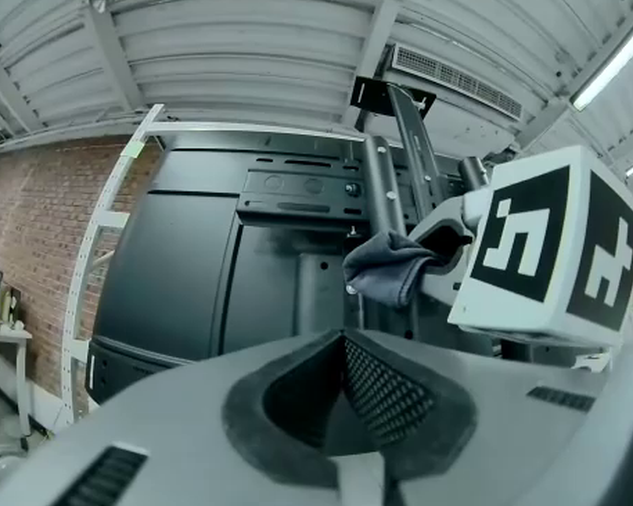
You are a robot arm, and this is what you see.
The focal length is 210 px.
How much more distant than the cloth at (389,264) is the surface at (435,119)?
1.062m

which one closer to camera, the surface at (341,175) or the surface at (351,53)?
The surface at (341,175)

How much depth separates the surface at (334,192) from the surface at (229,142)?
0.156m

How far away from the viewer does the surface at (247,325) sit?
0.326m

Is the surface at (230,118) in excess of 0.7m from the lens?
Yes

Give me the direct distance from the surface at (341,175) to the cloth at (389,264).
0.214m

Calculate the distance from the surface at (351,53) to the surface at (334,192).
1.555m

